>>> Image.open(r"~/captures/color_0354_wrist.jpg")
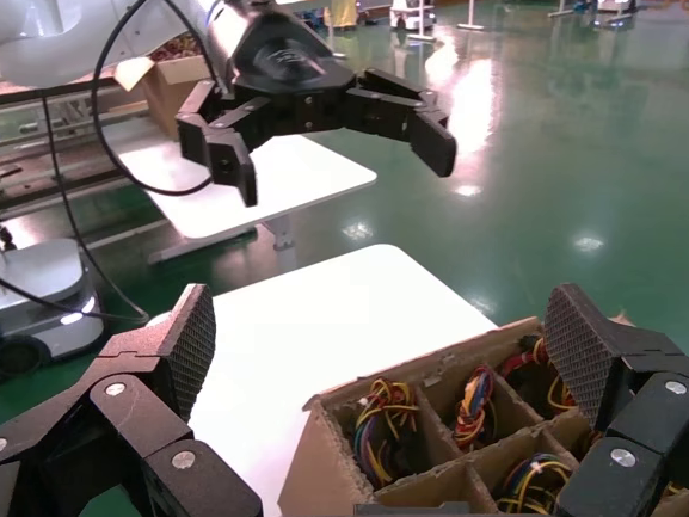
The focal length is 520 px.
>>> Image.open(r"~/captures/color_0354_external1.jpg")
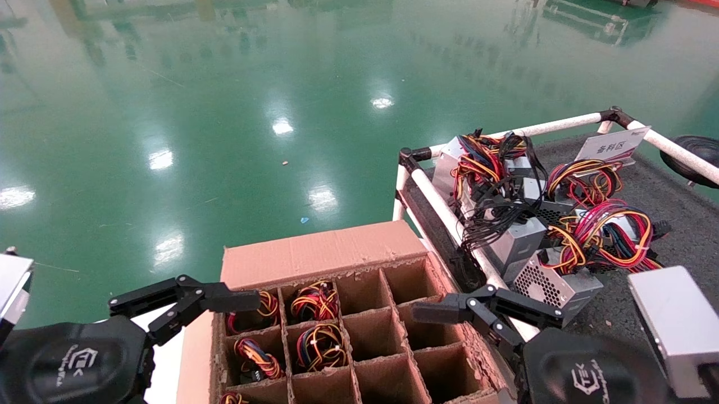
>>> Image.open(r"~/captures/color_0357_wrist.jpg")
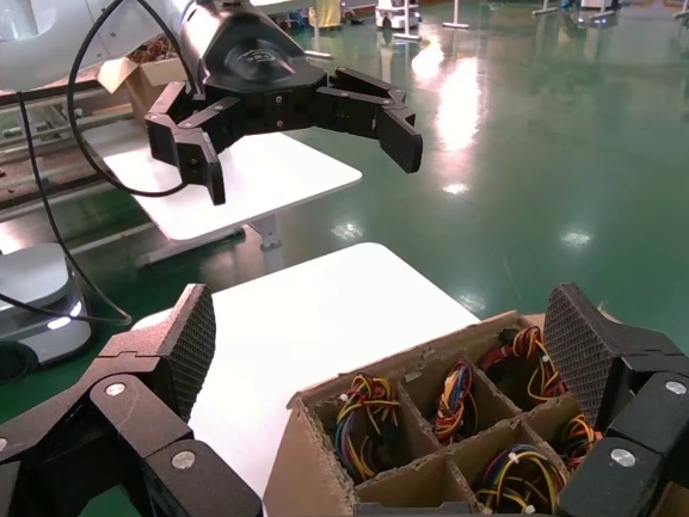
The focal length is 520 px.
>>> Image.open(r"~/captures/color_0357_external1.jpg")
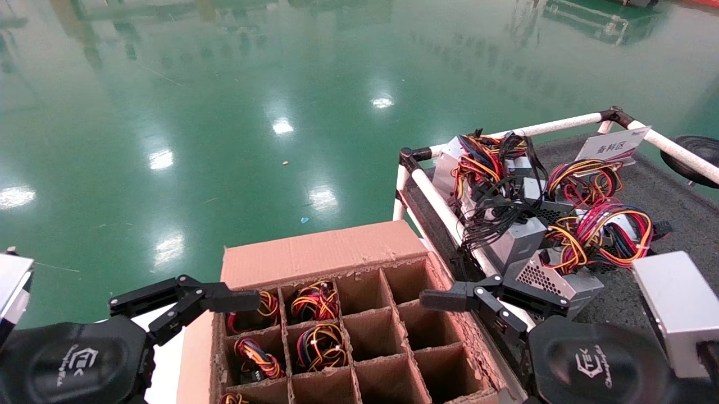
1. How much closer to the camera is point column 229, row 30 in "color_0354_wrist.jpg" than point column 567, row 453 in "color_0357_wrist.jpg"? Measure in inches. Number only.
4.1
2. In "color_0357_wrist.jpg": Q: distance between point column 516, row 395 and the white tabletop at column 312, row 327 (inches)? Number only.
18.7
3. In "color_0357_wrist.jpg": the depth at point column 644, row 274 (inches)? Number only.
83.6
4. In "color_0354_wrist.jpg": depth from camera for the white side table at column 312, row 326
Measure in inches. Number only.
37.1
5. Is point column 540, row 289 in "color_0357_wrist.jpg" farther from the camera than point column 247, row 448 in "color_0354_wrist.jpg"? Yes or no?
Yes.
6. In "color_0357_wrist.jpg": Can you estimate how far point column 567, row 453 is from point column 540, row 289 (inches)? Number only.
68.5
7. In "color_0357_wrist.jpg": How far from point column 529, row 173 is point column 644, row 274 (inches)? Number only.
41.0
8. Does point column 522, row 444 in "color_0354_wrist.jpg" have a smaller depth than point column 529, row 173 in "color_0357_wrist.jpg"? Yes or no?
Yes.
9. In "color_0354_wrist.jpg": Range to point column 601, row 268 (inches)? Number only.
86.4
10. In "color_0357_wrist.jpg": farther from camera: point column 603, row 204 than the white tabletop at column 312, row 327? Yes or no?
Yes.
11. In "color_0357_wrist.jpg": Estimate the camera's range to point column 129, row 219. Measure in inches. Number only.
105.2
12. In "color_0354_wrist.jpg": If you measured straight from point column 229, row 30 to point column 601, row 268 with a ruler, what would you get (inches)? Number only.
86.1
